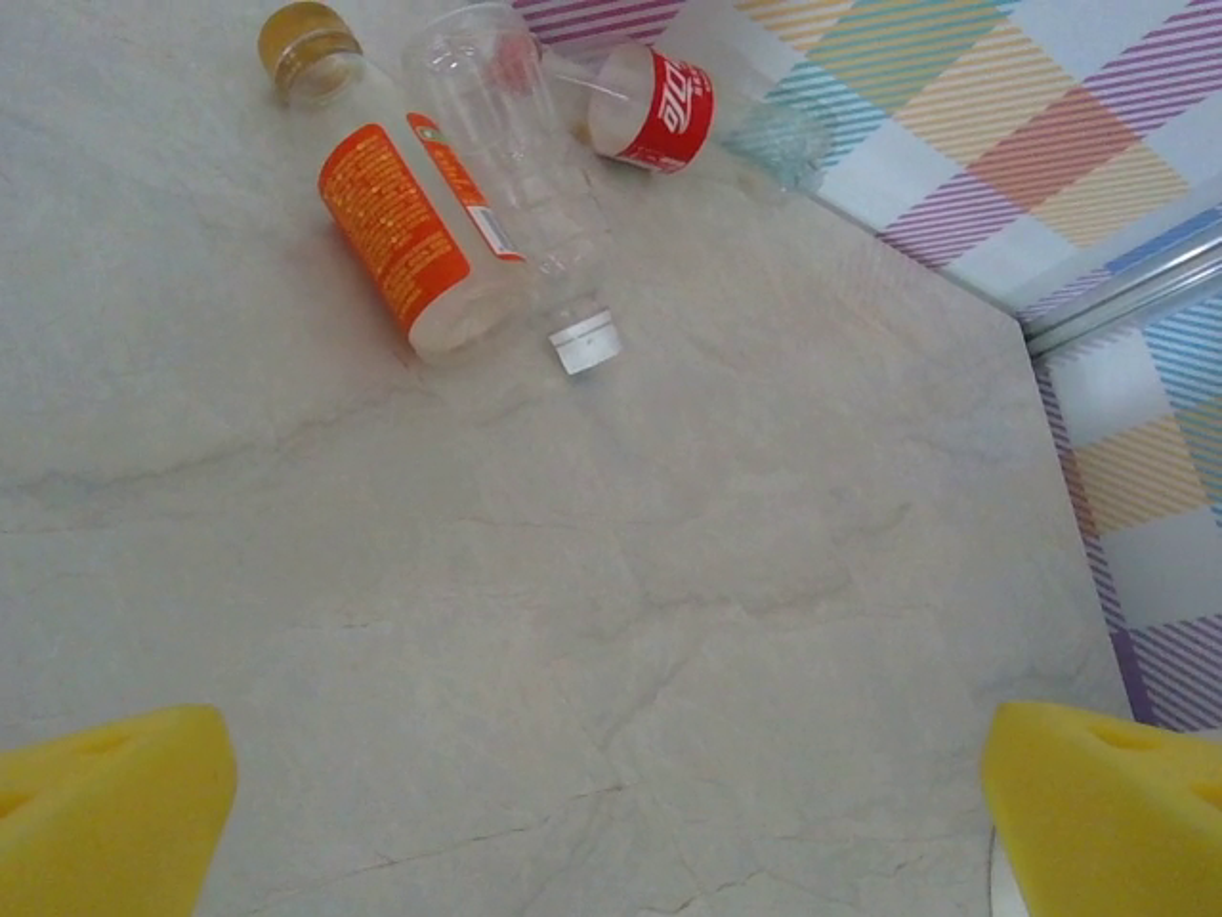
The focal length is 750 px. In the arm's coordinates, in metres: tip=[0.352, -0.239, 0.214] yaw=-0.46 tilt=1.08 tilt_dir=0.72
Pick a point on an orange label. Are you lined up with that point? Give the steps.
Orange label: pixel (371, 191)
Going straight down, the gripper lands at: (244, 819)
Error right in the image ≈ -0.010 m, ignoring height (the point only appears right of the landing spot because of the viewpoint)
Error up in the image ≈ 0.217 m
Image right, in the arm's axes = (cos(yaw), sin(yaw)) = (cos(-0.46), sin(-0.46)) = (0.896, -0.444)
Image up, in the arm's axes = (-sin(yaw), cos(yaw)) = (0.444, 0.896)
Move = error right × image right + error up × image up = -0.010 × (0.896, -0.444) + 0.217 × (0.444, 0.896) = (0.087, 0.199) m
Goal = tip + move = (0.352, -0.239) + (0.087, 0.199) = (0.439, -0.040) m
Length of the move = √(0.087² + 0.199²) = 0.217 m
Lined up (within 0.02 m)? 0.217 ≥ 0.02, so no
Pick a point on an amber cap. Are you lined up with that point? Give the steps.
Amber cap: pixel (298, 33)
Going straight down, the gripper lands at: (244, 819)
Error right in the image ≈ -0.050 m, ignoring height (the point only appears right of the landing spot because of the viewpoint)
Error up in the image ≈ 0.291 m
Image right, in the arm's axes = (cos(yaw), sin(yaw)) = (cos(-0.46), sin(-0.46)) = (0.896, -0.444)
Image up, in the arm's axes = (-sin(yaw), cos(yaw)) = (0.444, 0.896)
Move = error right × image right + error up × image up = -0.050 × (0.896, -0.444) + 0.291 × (0.444, 0.896) = (0.084, 0.283) m
Goal = tip + move = (0.352, -0.239) + (0.084, 0.283) = (0.436, 0.044) m
Length of the move = √(0.084² + 0.283²) = 0.295 m
Lined up (within 0.02 m)? 0.295 ≥ 0.02, so no
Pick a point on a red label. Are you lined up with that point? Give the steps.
Red label: pixel (673, 134)
Going straight down, the gripper lands at: (244, 819)
Error right in the image ≈ 0.144 m
Error up in the image ≈ 0.353 m
Image right, in the arm's axes = (cos(yaw), sin(yaw)) = (cos(-0.46), sin(-0.46)) = (0.896, -0.444)
Image up, in the arm's axes = (-sin(yaw), cos(yaw)) = (0.444, 0.896)
Move = error right × image right + error up × image up = 0.144 × (0.896, -0.444) + 0.353 × (0.444, 0.896) = (0.286, 0.252) m
Goal = tip + move = (0.352, -0.239) + (0.286, 0.252) = (0.638, 0.013) m
Length of the move = √(0.286² + 0.252²) = 0.381 m
Lined up (within 0.02 m)? 0.381 ≥ 0.02, so no
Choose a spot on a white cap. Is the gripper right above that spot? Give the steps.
White cap: pixel (587, 342)
Going straight down, the gripper lands at: (244, 819)
Error right in the image ≈ 0.103 m
Error up in the image ≈ 0.204 m
Image right, in the arm's axes = (cos(yaw), sin(yaw)) = (cos(-0.46), sin(-0.46)) = (0.896, -0.444)
Image up, in the arm's axes = (-sin(yaw), cos(yaw)) = (0.444, 0.896)
Move = error right × image right + error up × image up = 0.103 × (0.896, -0.444) + 0.204 × (0.444, 0.896) = (0.183, 0.137) m
Goal = tip + move = (0.352, -0.239) + (0.183, 0.137) = (0.535, -0.102) m
Length of the move = √(0.183² + 0.137²) = 0.229 m
Lined up (within 0.02 m)? 0.229 ≥ 0.02, so no
